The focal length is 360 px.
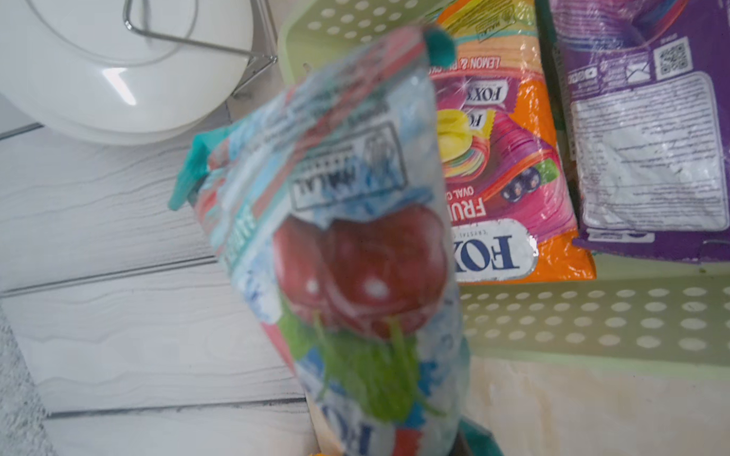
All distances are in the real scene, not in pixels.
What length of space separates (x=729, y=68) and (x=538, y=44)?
0.076 m

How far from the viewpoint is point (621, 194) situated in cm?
15.3

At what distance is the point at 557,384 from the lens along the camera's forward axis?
0.815ft

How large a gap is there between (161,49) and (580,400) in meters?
0.403

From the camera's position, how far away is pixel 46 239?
38.2 centimetres

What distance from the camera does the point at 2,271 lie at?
362mm

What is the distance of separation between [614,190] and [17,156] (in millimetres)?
498

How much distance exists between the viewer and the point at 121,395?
1.377 feet

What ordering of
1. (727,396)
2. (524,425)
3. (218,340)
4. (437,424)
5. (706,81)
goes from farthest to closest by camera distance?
(218,340) → (524,425) → (727,396) → (706,81) → (437,424)

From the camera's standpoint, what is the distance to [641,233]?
15.7 centimetres

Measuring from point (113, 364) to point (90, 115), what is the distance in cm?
26.0

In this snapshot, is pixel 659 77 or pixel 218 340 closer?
pixel 659 77

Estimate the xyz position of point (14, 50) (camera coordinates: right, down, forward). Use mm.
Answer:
(-247, -118, 274)

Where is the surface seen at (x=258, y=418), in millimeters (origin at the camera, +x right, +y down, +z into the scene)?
(-148, 256, 525)

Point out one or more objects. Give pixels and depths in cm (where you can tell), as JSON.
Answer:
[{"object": "orange-pink packet", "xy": [494, 176], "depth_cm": 18.9}, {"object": "teal cherry packet", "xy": [357, 248]}]

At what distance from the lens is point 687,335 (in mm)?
142

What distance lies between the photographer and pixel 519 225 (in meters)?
0.187

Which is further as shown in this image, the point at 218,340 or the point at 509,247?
the point at 218,340
